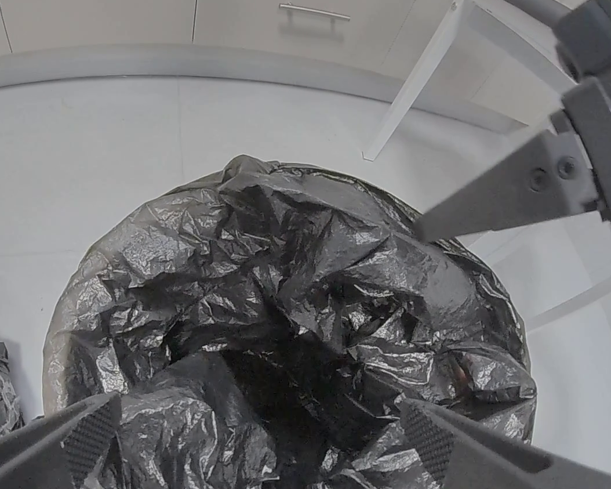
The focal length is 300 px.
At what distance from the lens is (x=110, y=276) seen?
0.419 ft

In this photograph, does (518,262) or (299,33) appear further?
(518,262)

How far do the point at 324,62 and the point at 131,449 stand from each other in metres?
0.803

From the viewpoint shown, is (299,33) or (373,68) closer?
(299,33)

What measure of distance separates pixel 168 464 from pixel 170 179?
45.1cm

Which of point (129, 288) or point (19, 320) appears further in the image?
point (19, 320)

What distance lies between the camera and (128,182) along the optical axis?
0.433 m

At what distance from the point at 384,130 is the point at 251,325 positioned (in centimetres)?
55.3

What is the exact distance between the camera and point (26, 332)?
0.885 ft

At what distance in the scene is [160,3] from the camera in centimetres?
41.9

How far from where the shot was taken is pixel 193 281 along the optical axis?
0.160 meters

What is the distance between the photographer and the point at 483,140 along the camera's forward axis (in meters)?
1.016

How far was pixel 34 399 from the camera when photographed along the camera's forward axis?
238 millimetres

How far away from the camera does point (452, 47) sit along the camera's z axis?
67.2 cm

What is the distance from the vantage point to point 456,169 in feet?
2.665

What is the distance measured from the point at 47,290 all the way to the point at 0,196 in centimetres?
21.0

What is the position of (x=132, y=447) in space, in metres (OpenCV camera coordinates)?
(-0.071, 0.087, 0.098)

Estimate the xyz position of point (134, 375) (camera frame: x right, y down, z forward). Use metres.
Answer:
(-0.082, 0.065, 0.124)

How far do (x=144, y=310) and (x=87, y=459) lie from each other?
8.6 centimetres

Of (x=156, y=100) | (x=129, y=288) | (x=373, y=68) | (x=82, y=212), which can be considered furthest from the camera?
(x=373, y=68)

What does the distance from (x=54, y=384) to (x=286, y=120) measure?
655 mm

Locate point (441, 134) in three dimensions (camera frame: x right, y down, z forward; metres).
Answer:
(0.433, -0.341, 0.892)

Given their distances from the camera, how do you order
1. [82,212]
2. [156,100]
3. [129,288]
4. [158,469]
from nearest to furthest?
[158,469] → [129,288] → [82,212] → [156,100]
